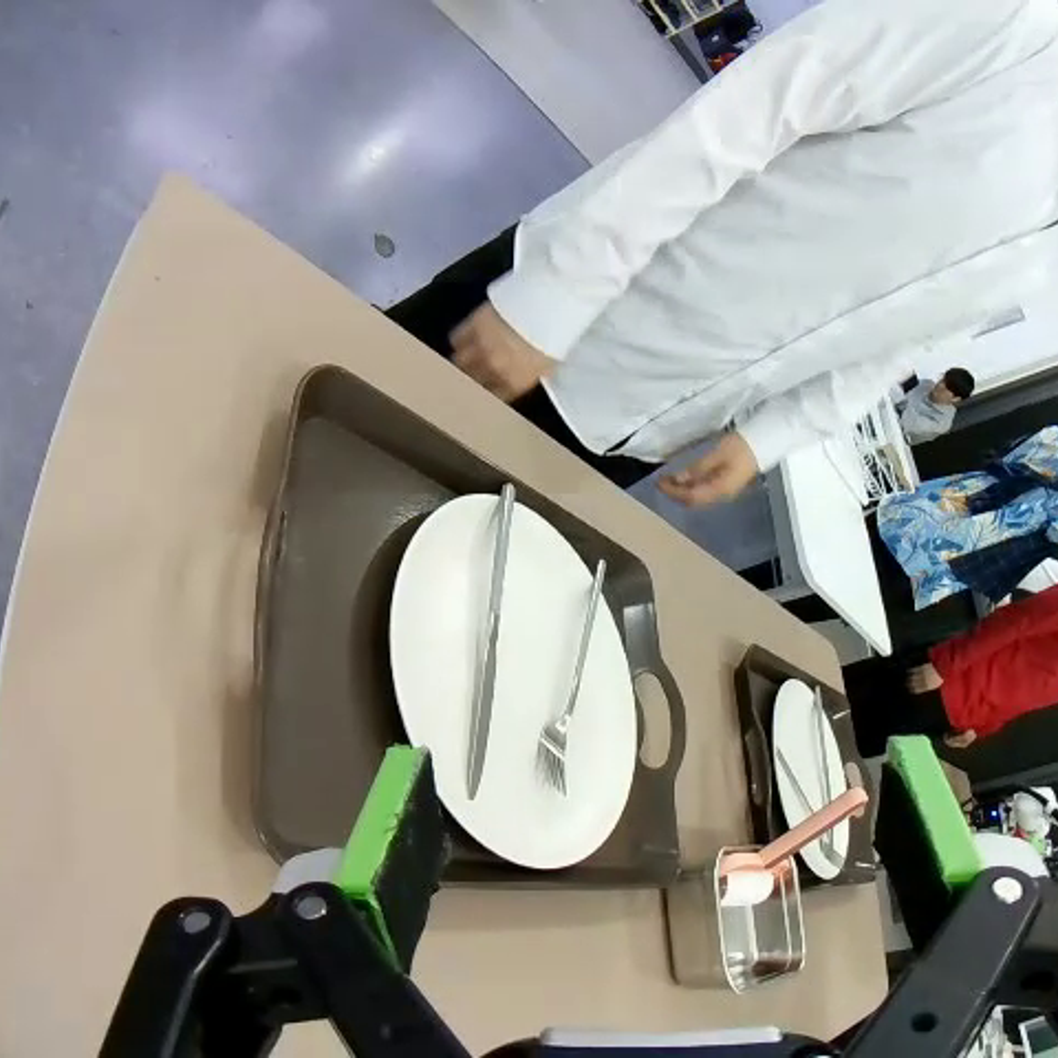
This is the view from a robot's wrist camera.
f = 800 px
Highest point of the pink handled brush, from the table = 15.6 cm
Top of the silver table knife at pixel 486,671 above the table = 2.8 cm
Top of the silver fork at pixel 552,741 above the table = 1.5 cm
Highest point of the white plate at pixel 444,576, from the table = 2.3 cm
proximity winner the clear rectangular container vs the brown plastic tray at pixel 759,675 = The clear rectangular container
